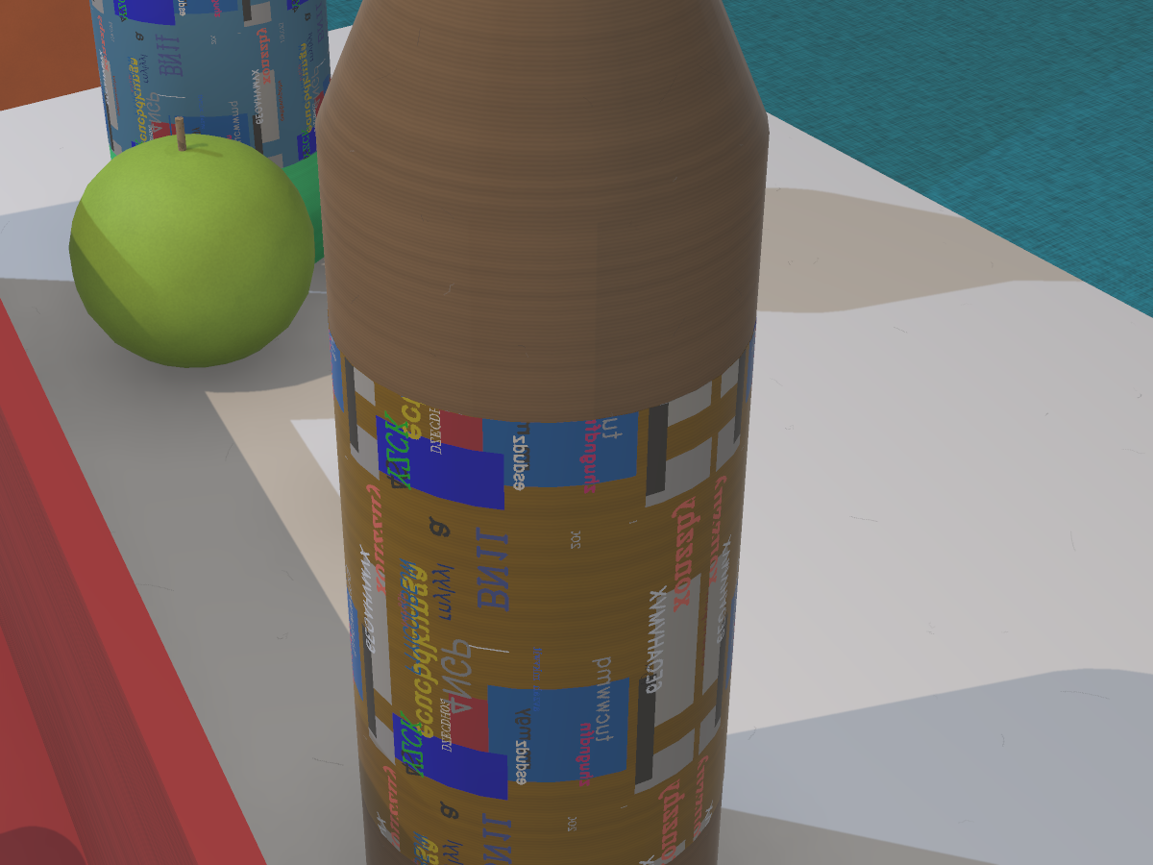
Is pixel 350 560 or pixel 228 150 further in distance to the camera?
pixel 228 150

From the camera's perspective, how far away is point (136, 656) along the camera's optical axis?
1.020 ft

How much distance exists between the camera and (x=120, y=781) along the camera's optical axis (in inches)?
13.26

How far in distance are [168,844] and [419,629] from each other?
0.07m

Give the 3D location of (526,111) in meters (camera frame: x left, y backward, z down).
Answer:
(0.008, -0.291, -0.048)

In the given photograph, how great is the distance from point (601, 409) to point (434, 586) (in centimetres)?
4.8

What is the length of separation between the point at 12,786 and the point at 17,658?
0.118 ft

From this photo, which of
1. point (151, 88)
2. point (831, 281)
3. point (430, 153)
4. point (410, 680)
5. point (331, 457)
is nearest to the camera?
point (430, 153)

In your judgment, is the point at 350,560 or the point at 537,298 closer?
the point at 537,298

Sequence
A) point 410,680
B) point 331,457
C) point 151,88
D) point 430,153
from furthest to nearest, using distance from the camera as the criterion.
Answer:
point 151,88
point 331,457
point 410,680
point 430,153

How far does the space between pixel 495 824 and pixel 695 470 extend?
3.26 inches

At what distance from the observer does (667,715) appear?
1.182 feet

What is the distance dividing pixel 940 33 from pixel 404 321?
9.918ft

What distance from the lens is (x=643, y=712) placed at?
35.6 centimetres

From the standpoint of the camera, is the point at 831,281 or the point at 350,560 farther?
the point at 831,281

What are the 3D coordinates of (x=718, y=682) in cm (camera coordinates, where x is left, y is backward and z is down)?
(-2.7, -37.2, 4.8)

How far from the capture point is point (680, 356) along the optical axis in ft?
1.04

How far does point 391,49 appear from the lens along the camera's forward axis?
11.80 inches

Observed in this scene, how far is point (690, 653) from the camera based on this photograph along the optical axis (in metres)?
0.36

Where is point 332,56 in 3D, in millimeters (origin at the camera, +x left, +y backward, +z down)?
(103, -819, -159)

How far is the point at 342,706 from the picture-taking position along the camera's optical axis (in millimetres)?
480

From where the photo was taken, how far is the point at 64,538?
33.7 centimetres

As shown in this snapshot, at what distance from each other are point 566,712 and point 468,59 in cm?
12.2
